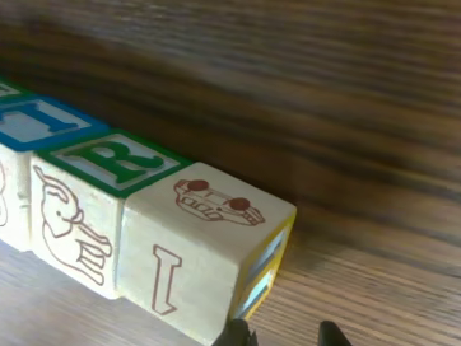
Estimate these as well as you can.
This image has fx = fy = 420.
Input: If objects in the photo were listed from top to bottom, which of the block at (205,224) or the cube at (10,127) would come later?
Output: The block.
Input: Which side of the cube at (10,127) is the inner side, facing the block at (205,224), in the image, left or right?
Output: Right.
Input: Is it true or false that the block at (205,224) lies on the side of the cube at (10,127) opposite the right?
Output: False.
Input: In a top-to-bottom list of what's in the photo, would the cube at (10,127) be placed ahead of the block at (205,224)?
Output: Yes.
